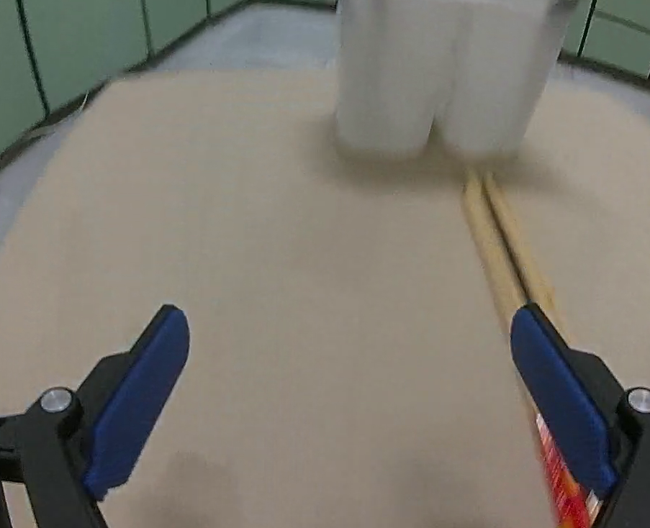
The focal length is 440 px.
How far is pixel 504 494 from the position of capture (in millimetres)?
154

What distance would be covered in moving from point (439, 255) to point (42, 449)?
0.710 ft

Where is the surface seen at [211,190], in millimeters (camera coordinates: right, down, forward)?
(-73, -46, 275)

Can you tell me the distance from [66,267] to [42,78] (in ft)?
4.233

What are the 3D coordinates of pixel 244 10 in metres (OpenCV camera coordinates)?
(-0.443, -1.305, 2.008)

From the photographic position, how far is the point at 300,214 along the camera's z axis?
261 millimetres

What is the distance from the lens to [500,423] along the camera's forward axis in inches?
6.94

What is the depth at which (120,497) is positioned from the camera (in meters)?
0.151

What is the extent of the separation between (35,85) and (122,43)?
39.6cm

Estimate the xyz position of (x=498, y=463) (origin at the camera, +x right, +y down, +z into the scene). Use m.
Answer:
(0.071, 0.087, 0.164)

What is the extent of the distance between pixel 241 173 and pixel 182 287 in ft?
0.321

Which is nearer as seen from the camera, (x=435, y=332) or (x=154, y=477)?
(x=154, y=477)

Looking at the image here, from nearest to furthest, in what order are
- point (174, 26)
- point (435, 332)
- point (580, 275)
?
point (435, 332) → point (580, 275) → point (174, 26)

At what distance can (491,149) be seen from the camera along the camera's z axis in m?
0.297

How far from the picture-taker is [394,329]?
0.211 metres

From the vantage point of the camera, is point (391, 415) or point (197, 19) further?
point (197, 19)

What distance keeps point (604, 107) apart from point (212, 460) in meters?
0.461

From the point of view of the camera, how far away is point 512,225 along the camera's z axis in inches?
10.08

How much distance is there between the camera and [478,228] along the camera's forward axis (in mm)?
255

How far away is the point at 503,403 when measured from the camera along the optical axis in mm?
183

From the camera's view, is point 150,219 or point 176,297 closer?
point 176,297

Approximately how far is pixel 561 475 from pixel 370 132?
0.232m

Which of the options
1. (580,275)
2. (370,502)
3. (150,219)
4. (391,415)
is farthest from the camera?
(150,219)
